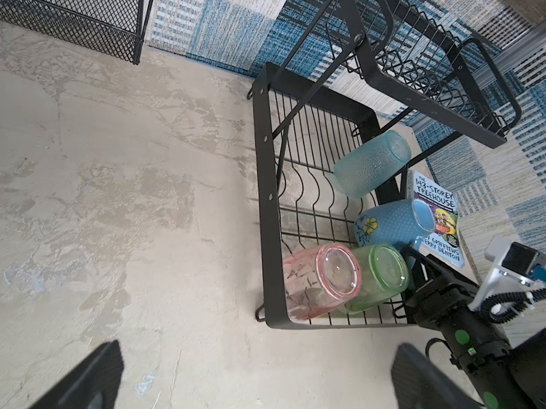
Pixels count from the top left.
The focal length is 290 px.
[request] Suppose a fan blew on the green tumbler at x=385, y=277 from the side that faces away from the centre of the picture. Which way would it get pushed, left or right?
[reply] Left
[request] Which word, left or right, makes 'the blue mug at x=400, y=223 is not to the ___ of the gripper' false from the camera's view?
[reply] Right
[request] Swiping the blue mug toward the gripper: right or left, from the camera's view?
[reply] Left
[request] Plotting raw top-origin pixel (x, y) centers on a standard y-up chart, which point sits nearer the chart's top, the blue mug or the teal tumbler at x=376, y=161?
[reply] The blue mug
